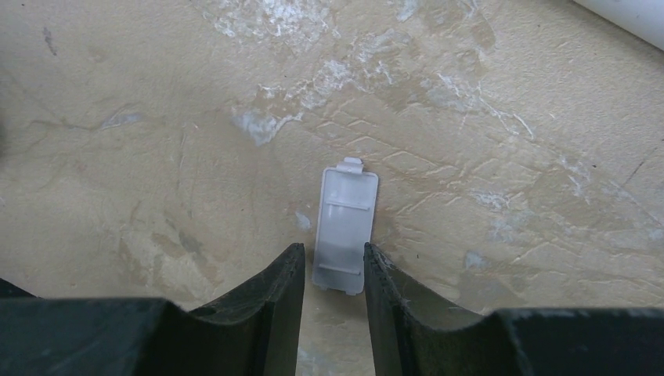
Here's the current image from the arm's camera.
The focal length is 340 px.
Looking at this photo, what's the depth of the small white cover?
14.8 cm

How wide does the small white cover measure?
2.4 cm

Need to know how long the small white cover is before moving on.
6.1 cm

